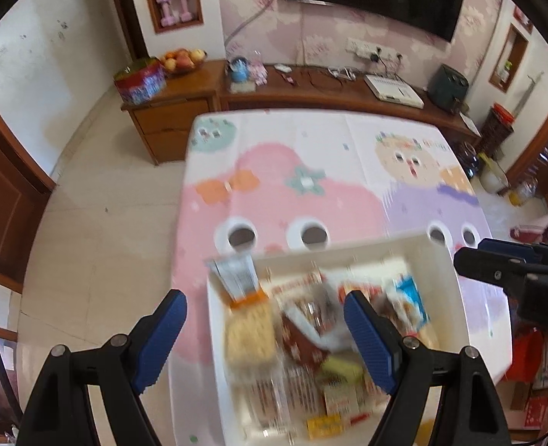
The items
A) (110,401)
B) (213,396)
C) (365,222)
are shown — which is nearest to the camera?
(110,401)

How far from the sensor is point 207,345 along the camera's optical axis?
27.9 centimetres

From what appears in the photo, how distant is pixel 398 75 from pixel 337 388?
1.751 meters

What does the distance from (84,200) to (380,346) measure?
170.9 cm

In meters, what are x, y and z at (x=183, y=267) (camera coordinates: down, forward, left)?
(0.066, 0.333, 0.137)

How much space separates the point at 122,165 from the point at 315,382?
1613 millimetres

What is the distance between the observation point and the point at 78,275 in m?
0.942

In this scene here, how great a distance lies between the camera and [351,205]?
38.9 cm

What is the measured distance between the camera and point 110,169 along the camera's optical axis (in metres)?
1.293

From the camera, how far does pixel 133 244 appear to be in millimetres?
1040

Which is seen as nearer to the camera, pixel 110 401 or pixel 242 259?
pixel 110 401

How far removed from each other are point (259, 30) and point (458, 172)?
4.127 feet

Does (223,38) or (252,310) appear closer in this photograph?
(252,310)

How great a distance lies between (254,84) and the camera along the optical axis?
1.101 metres

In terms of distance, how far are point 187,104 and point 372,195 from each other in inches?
36.60

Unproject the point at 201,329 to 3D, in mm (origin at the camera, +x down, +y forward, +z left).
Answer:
(147, 290, 100)

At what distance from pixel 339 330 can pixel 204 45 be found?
1422 mm

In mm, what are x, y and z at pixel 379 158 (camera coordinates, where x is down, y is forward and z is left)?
(-137, 448, -222)

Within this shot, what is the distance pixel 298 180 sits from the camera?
41.2 cm

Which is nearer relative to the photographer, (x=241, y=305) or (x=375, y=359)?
(x=375, y=359)

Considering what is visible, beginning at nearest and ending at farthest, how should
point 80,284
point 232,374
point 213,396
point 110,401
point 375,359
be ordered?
point 110,401, point 375,359, point 232,374, point 213,396, point 80,284

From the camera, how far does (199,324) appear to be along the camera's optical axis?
293mm

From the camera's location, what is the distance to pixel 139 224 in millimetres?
1094
